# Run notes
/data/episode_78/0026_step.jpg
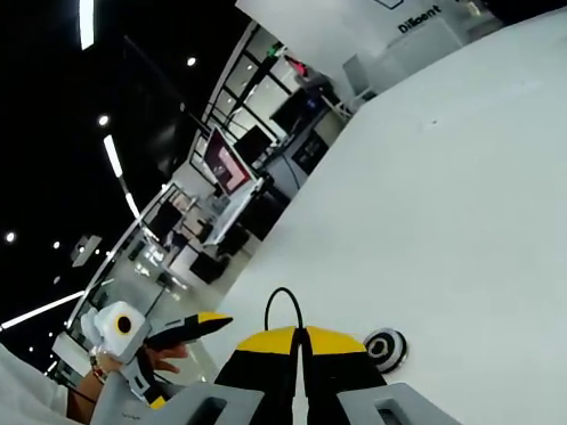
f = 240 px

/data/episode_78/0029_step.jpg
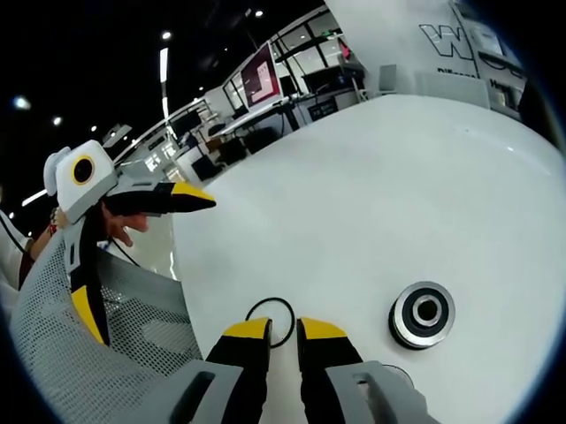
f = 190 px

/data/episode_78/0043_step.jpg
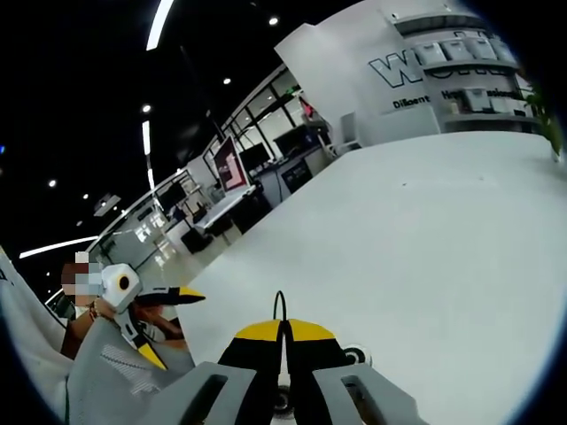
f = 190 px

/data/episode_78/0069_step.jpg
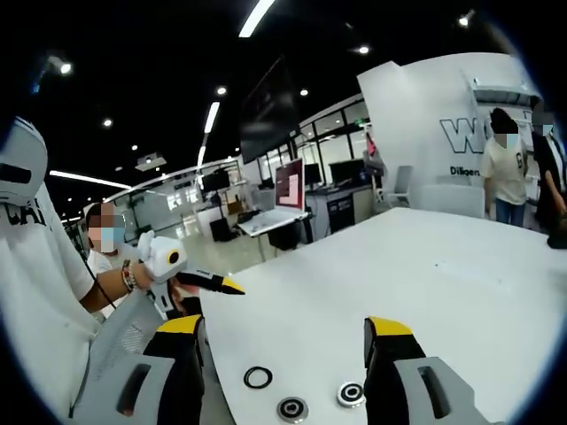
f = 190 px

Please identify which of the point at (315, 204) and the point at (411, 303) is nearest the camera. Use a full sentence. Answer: Between the point at (315, 204) and the point at (411, 303), the lens is nearest to the point at (411, 303).
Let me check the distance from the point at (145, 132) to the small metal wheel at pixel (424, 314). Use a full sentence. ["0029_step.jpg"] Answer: Between the point at (145, 132) and the small metal wheel at pixel (424, 314), the distance is 6.01 m.
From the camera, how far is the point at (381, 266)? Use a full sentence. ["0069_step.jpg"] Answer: From the lens, the point at (381, 266) is about 0.48 m away.
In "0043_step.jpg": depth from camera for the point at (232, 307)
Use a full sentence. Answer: The estimated depth of the point at (232, 307) from the camera is 0.33 m.
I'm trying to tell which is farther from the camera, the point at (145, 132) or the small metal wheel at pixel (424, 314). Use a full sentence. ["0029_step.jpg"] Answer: Ranking the point at (145, 132) and the small metal wheel at pixel (424, 314) by depth, the farther comes out as the point at (145, 132).
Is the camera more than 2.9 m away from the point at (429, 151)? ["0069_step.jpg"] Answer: no
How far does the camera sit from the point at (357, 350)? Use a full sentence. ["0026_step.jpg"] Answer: The range from the camera to the point at (357, 350) is 0.08 m.
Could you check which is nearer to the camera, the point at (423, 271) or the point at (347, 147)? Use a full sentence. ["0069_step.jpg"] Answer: Comparing the point at (423, 271) and the point at (347, 147), the smaller distance from the camera belongs to the point at (423, 271).
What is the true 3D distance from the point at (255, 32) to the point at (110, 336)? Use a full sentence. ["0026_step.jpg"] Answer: The distance from the point at (255, 32) to the point at (110, 336) is 3.94 m.
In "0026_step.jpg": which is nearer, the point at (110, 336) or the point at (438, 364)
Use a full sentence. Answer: Of the point at (110, 336) and the point at (438, 364), nearest the camera position is the point at (438, 364).
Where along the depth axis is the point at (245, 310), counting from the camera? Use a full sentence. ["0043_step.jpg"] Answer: The point at (245, 310) appears at a camera distance of 0.31 m.
